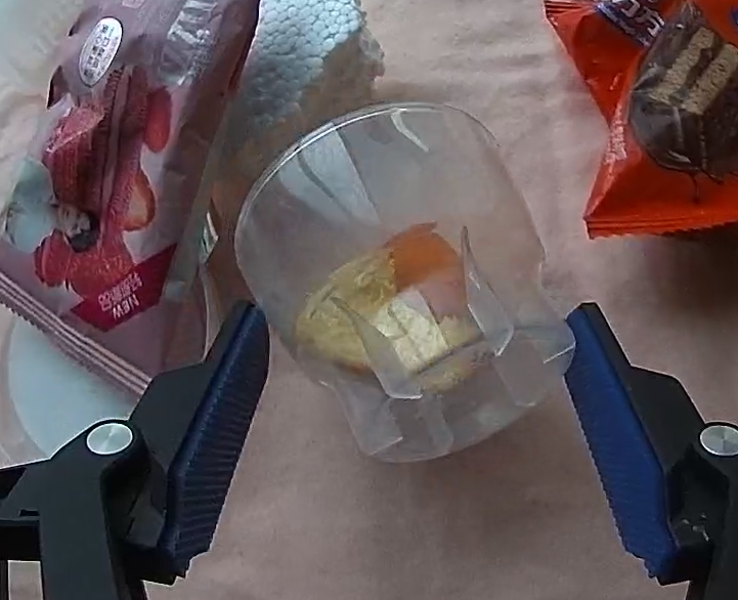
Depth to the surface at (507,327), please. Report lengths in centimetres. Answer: About 11.3 centimeters.
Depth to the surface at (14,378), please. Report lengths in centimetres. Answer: About 18.4 centimeters.
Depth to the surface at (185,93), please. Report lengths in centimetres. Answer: About 14.5 centimeters.
